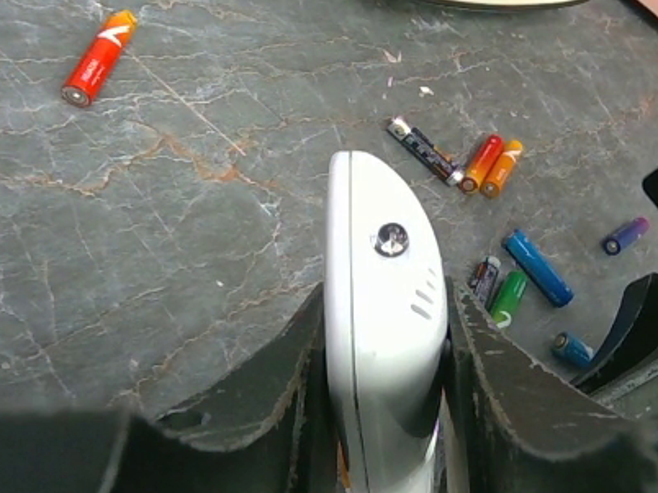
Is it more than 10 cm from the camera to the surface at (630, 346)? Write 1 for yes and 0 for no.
1
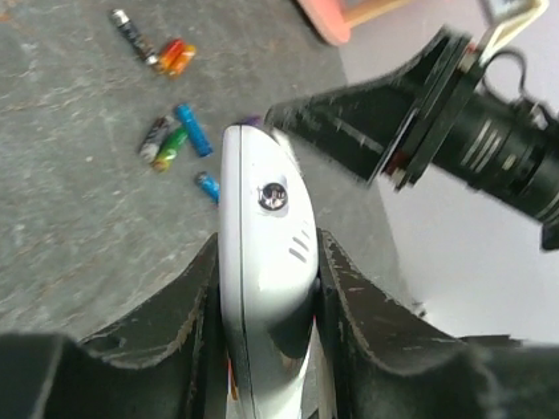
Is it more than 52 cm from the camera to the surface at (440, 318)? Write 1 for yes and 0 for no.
1
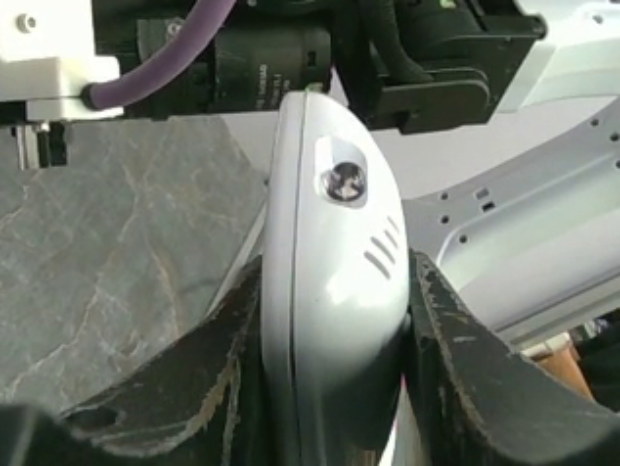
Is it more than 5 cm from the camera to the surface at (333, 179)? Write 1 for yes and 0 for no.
1
